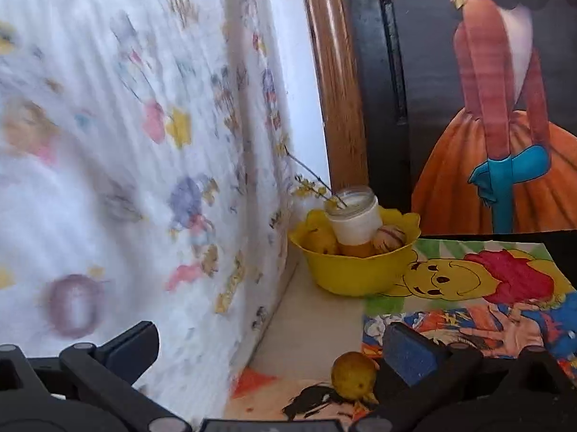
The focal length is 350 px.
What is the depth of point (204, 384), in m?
0.27
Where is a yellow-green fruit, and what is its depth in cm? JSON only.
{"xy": [353, 371], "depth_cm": 35.0}
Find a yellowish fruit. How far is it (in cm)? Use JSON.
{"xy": [319, 241], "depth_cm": 54.3}
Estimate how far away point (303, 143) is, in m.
0.66
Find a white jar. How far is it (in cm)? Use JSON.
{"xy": [356, 219], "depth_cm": 49.8}
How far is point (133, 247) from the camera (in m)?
0.20
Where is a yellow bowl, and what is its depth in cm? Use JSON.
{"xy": [340, 275], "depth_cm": 51.6}
